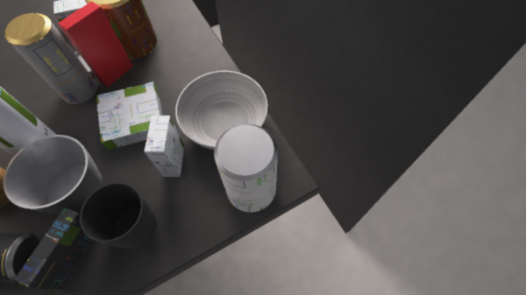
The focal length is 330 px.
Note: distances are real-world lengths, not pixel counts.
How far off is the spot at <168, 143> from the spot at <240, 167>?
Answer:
12.2 cm.
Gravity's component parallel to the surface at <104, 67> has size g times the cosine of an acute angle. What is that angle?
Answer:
0°.
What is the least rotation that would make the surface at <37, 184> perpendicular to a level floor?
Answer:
11°.
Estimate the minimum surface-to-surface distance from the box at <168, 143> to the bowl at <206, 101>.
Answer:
0.5 cm.
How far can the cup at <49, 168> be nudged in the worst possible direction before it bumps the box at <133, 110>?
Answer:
2.5 cm.
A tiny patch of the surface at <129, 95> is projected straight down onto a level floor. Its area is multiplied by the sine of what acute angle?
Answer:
90°.
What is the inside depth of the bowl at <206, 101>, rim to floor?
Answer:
3.9 cm.
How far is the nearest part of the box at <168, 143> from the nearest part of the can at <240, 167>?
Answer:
6.7 cm.
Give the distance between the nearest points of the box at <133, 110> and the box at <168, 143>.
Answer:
1.8 cm.
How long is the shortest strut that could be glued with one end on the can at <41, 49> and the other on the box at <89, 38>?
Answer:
0.5 cm.
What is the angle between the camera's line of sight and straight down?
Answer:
27°.
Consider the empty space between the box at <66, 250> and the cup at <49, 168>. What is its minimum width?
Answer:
0.6 cm.
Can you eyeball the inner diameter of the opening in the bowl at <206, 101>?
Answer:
12.3 cm.
